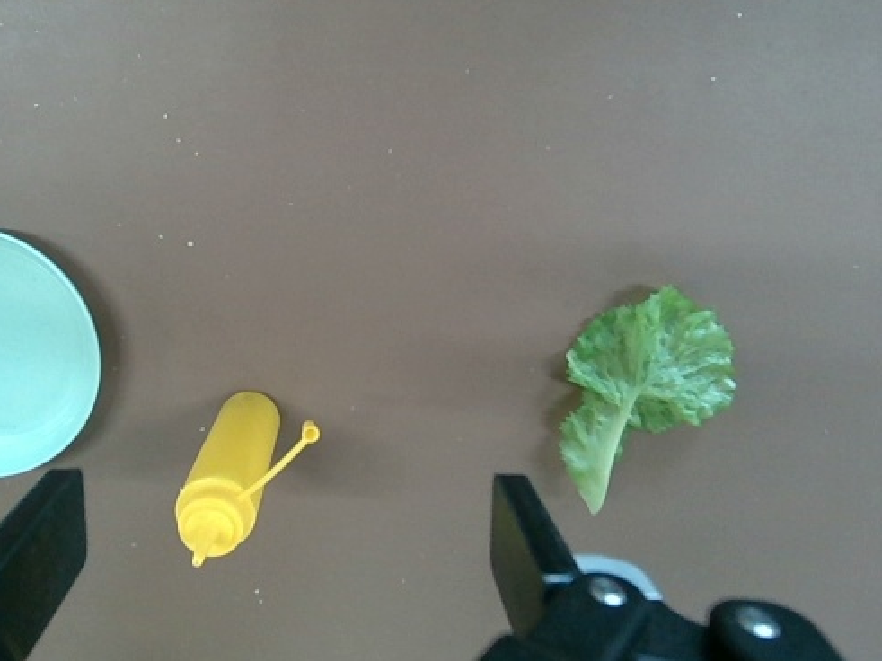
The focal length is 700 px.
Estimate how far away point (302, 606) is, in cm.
57.3
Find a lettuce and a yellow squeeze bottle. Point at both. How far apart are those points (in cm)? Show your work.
Lettuce: pixel (649, 363), depth ≈ 50.6 cm
Yellow squeeze bottle: pixel (218, 503), depth ≈ 39.8 cm
Difference in the image plane ≈ 30.2 cm
Depth difference = 50.6 - 39.8 = 10.8 cm
Total distance = √(difference in the image plane² + depth difference²) = √(30.2² + 10.8²) = 32.1 cm
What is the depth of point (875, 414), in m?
0.52
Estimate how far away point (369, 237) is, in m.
0.52
